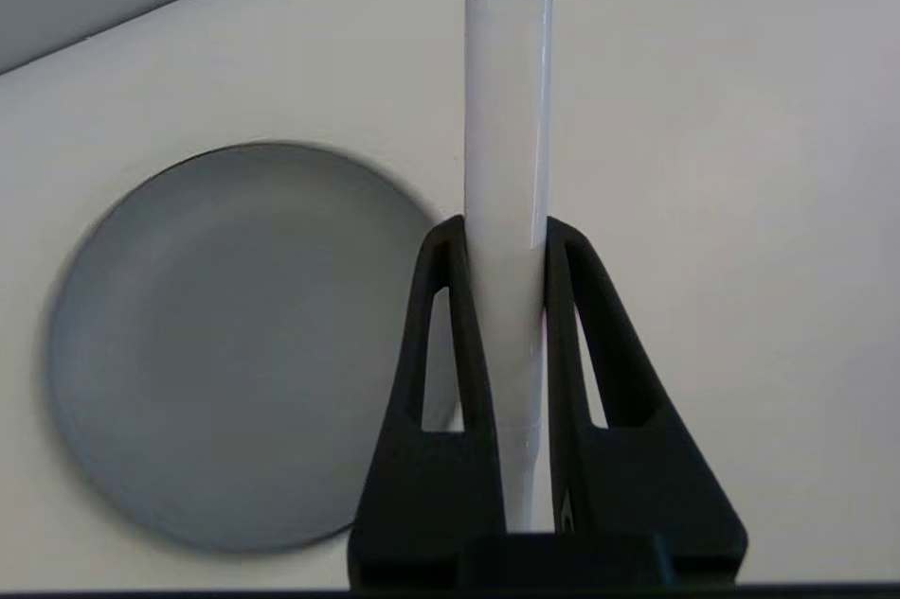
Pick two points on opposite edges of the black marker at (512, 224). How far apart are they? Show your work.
True span ≈ 1.5 cm
Edges: (465, 223), (546, 225)
Span in pixels = √((546 − 465)² + (225 − 223)²) = 81 px
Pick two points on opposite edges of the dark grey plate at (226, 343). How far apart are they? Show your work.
True span ≈ 21.9 cm
Edges: (170, 536), (277, 144)
Span in pixels = √((277 − 170)² + (536 − 144)²) = 406 px
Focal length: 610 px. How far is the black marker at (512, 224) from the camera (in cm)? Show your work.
Depth = focal length × true span ÷ span in pixels = 610 × 1.5 ÷ 81 = 11.3 cm
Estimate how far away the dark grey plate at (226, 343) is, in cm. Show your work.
Depth = focal length × true span ÷ span in pixels = 610 × 21.9 ÷ 406 = 32.9 cm
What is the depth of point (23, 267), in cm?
35.7
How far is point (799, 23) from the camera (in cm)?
45.0
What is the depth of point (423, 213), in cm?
35.6
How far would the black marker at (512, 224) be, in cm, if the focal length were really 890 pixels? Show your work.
Depth = focal length × true span ÷ span in pixels = 890 × 1.5 ÷ 81 = 16.5 cm
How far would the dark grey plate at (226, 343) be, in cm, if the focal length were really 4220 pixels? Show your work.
Depth = focal length × true span ÷ span in pixels = 4220 × 21.9 ÷ 406 = 227.6 cm
